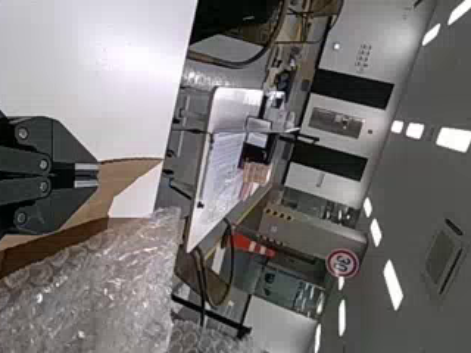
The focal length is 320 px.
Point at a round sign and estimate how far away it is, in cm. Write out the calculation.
Position in the image: (343, 261)
Opposite edges: (326, 263), (358, 263)
Size in the image = 358 - 326 = 32 px
Real size ≈ 45.5 cm
Distance from the camera = focal length · real size / size in the image = 320 · 45.5 / 32 = 455.0 cm
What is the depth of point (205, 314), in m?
1.802
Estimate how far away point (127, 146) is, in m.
0.439
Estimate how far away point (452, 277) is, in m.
3.322
